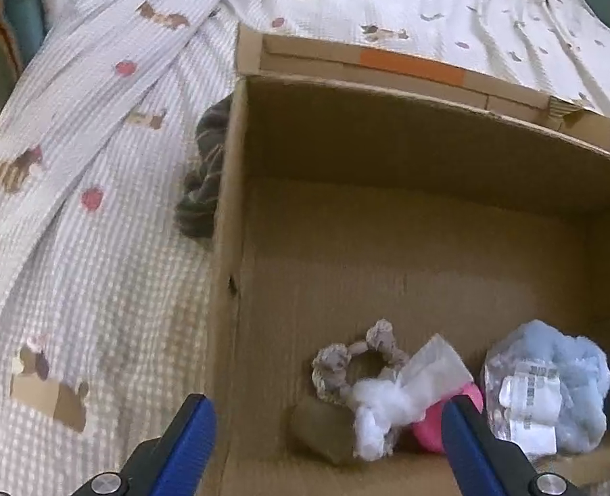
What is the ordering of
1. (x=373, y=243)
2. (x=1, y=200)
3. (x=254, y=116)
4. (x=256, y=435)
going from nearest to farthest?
1. (x=254, y=116)
2. (x=256, y=435)
3. (x=373, y=243)
4. (x=1, y=200)

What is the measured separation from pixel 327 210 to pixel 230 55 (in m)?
0.323

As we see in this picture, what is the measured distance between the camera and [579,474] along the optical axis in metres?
0.158

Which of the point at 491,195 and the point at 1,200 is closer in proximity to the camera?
the point at 491,195

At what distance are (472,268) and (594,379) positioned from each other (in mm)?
115

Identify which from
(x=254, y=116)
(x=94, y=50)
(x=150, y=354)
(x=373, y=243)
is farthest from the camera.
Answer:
(x=94, y=50)

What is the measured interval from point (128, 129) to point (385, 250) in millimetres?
271

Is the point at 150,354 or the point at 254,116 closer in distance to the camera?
the point at 254,116

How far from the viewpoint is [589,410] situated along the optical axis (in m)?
0.191

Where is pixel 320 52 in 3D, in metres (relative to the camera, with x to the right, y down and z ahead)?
(0.012, -0.171, 0.335)

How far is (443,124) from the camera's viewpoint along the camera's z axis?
0.199m

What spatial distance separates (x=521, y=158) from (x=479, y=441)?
18.9 cm

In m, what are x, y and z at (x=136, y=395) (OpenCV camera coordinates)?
(-0.105, 0.088, 0.230)

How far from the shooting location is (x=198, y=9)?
1.686 ft

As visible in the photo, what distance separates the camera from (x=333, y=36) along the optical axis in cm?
54.1

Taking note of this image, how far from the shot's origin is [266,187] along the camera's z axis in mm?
273

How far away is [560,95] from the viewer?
1.813ft

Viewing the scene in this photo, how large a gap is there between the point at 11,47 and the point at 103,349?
1.201 ft

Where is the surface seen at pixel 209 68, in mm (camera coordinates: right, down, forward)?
(-114, -216, 458)

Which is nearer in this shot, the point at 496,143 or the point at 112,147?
the point at 496,143

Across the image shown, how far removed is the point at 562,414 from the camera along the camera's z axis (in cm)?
19.6

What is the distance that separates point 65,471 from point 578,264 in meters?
0.396

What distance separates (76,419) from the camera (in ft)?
0.672
